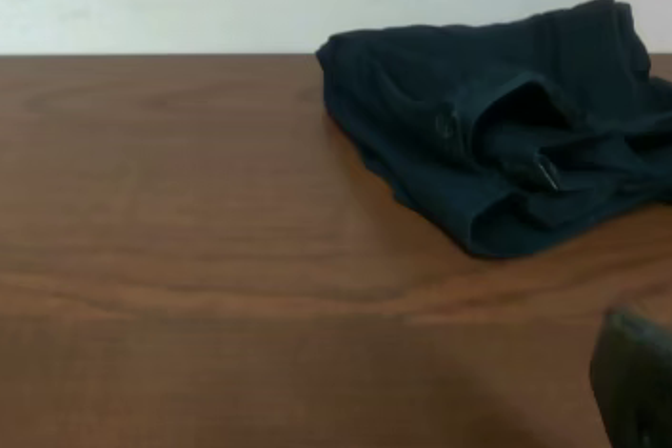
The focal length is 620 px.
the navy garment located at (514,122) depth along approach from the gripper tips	28 centimeters.
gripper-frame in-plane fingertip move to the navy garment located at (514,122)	Right: 14 centimeters, down: 8 centimeters.
